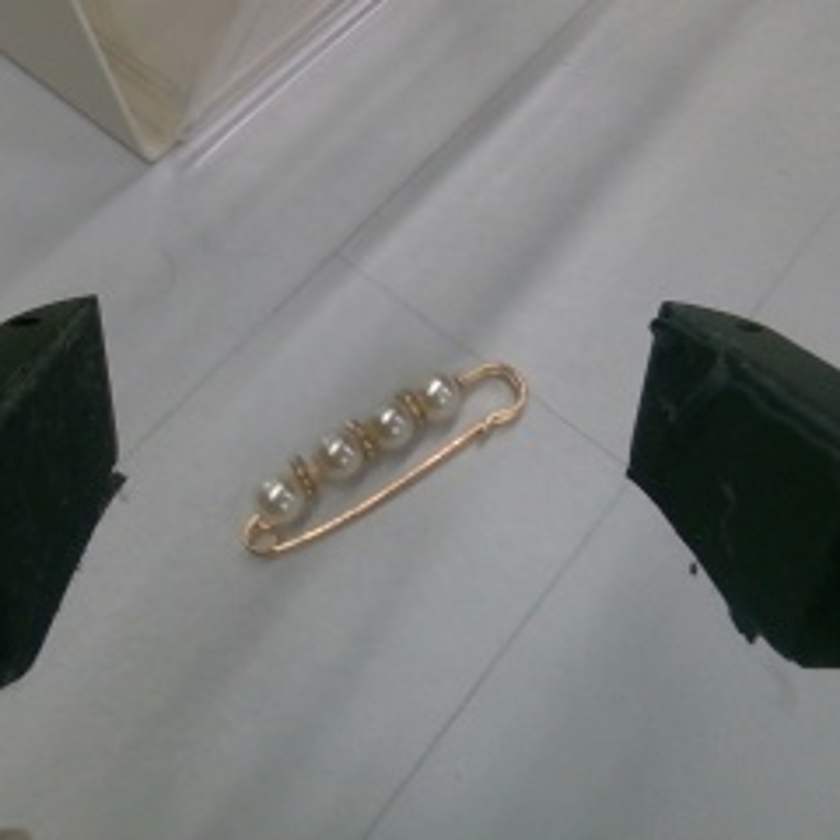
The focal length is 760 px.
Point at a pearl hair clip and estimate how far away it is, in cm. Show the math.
Position in the image: (355, 446)
Edges: (243, 540), (512, 369)
Apparent size = √((512 − 243)² + (540 − 369)²) = 319 px
Real size ≈ 7.7 cm
Depth = focal length × real size / apparent size = 760 × 7.7 / 319 = 18.3 cm
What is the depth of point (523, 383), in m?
0.185
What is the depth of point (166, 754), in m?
0.155
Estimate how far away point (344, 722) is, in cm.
15.7
